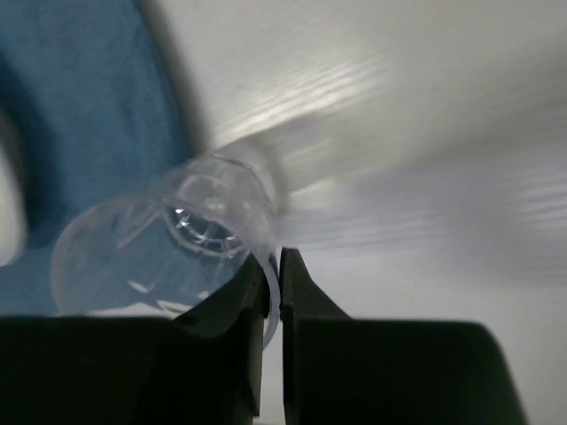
measured depth of pixel column 499, row 242 (millimeters): 168
closest between pixel column 469, row 142 and pixel column 129, row 270: pixel column 469, row 142
extra camera distance pixel column 27, row 17 compared to pixel column 191, row 317 (millimeters): 144
pixel column 342, row 293 depth from viewpoint (millimeters): 219
